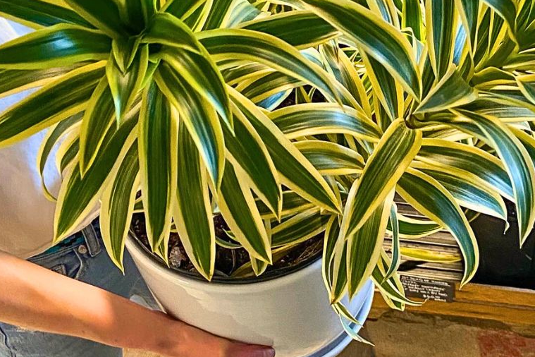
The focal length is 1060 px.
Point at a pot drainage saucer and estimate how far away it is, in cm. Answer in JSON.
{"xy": [322, 352], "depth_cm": 128.9}
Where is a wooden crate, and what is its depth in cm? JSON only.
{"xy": [505, 329], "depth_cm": 167.1}
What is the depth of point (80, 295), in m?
1.239
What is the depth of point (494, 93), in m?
1.110
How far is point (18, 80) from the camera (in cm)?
101.0
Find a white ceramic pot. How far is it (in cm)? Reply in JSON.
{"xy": [259, 310], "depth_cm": 116.9}
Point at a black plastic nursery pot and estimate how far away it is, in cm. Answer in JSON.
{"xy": [524, 257], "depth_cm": 157.2}
